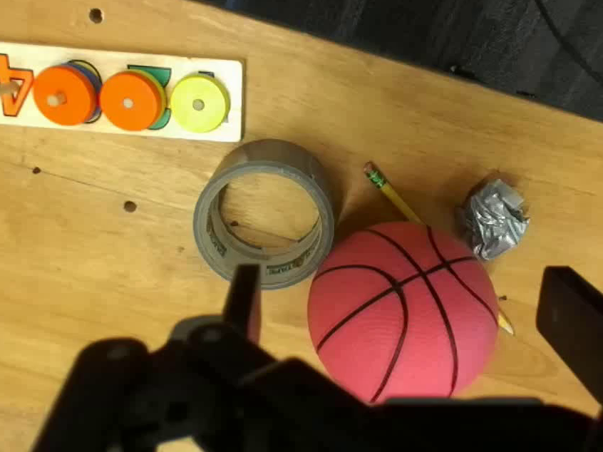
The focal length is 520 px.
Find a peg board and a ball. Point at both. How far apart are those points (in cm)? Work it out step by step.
Peg board: at (94, 87), depth ≈ 32.3 cm
Ball: at (404, 314), depth ≈ 28.1 cm
Offset across the image ≈ 22.6 cm
Depth offset = 32.3 - 28.1 = 4.2 cm
Distance = √(offset across the image² + depth offset²) = √(22.6² + 4.2²) = 23.0 cm
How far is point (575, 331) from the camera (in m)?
0.14
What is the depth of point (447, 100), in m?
0.34
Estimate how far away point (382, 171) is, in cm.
36.3
